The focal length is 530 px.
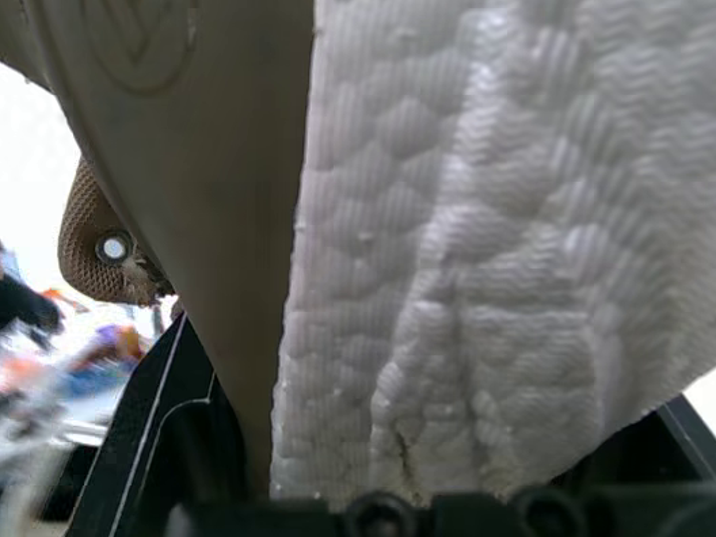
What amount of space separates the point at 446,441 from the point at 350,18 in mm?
52

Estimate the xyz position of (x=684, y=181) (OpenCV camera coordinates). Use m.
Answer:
(0.039, -0.010, 0.063)

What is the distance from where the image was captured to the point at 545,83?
0.060 m

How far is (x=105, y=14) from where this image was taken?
0.064m

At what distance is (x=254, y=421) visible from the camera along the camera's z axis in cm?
7.0

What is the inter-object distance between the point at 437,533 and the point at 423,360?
0.062 ft

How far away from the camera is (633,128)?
61 mm

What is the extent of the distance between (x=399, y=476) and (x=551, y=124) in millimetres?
47

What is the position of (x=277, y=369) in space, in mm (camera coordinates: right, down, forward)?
(-10, 13, 67)

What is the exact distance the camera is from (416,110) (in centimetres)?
6.3

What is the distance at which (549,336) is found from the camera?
0.221 ft

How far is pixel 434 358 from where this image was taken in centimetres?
6.5

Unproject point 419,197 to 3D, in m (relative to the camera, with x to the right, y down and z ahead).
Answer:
(0.008, -0.009, 0.066)

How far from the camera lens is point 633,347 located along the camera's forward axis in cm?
7.1

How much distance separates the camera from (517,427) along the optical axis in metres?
0.066

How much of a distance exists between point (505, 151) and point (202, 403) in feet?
0.157

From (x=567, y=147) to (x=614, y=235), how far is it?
1.3 centimetres
